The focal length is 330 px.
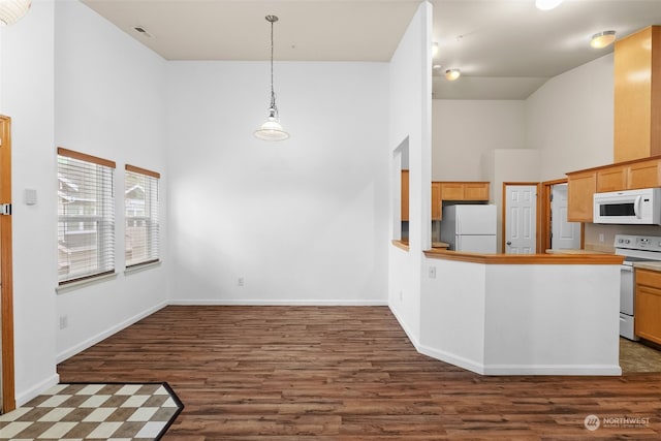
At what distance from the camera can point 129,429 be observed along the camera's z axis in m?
2.23

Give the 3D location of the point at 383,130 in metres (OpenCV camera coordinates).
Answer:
(0.83, -1.41, 5.21)

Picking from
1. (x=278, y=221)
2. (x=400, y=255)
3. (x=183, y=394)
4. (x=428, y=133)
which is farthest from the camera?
(x=278, y=221)

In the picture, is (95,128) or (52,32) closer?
(52,32)

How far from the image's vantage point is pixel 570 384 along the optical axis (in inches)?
110

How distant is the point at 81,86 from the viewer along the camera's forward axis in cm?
355

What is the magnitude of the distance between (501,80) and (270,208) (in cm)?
468

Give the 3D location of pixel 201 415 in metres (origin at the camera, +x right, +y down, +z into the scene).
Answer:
(-0.92, 1.40, 2.38)

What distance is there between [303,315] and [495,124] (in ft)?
17.2

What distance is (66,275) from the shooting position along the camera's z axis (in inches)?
134

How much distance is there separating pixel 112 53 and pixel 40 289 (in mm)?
2940

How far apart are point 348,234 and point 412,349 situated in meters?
2.15

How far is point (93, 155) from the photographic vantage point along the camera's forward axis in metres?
3.71

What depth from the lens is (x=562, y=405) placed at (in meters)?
2.50

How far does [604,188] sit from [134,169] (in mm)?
6212

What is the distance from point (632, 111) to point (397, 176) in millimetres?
3041

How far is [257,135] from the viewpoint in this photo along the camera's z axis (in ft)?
13.4

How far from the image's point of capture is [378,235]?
525 centimetres

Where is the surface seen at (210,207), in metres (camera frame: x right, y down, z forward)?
(-1.90, -0.21, 5.24)

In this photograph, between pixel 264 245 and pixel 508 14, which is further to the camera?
pixel 264 245

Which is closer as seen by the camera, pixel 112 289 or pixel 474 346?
pixel 474 346

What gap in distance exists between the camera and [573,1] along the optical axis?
11.5 feet

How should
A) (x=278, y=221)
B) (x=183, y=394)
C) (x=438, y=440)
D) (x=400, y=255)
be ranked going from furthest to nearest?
(x=278, y=221)
(x=400, y=255)
(x=183, y=394)
(x=438, y=440)
